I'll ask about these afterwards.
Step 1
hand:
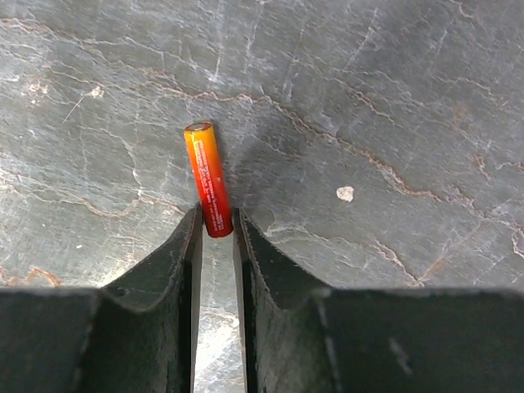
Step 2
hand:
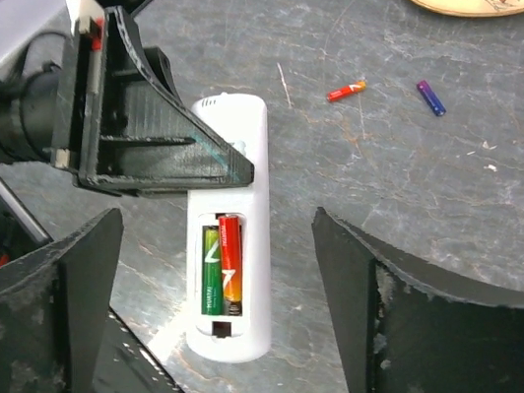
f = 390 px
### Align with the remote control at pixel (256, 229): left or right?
From what I can see, right.

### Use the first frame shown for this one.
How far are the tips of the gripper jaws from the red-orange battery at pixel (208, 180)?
1.9 cm.

